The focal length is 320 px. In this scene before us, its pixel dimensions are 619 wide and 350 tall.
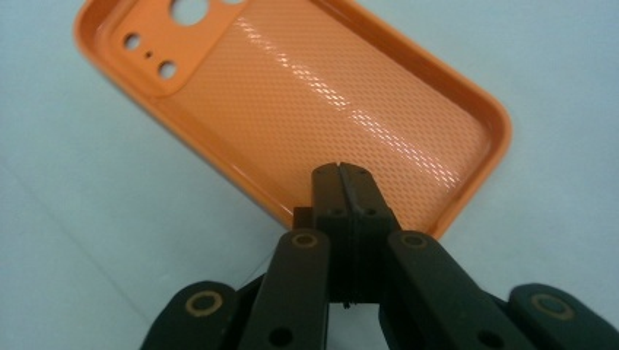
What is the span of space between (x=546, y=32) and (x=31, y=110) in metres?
0.206

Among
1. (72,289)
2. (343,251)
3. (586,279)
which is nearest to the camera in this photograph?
(343,251)

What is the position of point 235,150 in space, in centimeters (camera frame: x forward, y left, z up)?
(12.1, 2.8, 0.9)

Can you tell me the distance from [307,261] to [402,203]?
51 millimetres

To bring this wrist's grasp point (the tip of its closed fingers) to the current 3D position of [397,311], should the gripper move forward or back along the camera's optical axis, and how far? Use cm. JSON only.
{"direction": "back", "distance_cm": 4.6}

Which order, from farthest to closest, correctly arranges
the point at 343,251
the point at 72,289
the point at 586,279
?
the point at 72,289, the point at 586,279, the point at 343,251

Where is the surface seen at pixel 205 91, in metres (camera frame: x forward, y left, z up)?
(0.124, 0.041, 0.033)

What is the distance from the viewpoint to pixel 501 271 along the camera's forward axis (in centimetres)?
10.6

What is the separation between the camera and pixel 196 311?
5.3cm

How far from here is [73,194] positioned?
12.8 centimetres

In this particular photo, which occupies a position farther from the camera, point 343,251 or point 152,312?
point 152,312

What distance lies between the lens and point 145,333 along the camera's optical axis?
12.0 centimetres

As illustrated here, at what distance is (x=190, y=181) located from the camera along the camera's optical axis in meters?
0.123

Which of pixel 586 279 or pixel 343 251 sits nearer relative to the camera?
pixel 343 251

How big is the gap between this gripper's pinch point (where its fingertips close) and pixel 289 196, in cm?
1.7

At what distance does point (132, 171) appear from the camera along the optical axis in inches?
4.97

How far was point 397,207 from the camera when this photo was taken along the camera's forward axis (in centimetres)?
10.1

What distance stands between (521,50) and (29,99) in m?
0.197

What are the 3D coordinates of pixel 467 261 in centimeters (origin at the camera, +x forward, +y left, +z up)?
(10.8, -5.4, -3.0)

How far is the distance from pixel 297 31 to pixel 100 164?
95mm

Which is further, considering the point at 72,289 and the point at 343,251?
the point at 72,289

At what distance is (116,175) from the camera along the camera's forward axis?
0.127 metres

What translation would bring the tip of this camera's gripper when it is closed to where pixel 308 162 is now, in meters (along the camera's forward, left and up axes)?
(0.005, 0.009, 0.011)

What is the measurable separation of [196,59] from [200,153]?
1.50 inches

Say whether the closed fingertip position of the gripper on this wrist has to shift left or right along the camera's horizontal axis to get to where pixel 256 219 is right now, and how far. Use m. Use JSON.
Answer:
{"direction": "left", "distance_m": 0.028}

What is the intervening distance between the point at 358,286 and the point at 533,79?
0.319 feet

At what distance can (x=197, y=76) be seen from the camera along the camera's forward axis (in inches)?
4.91
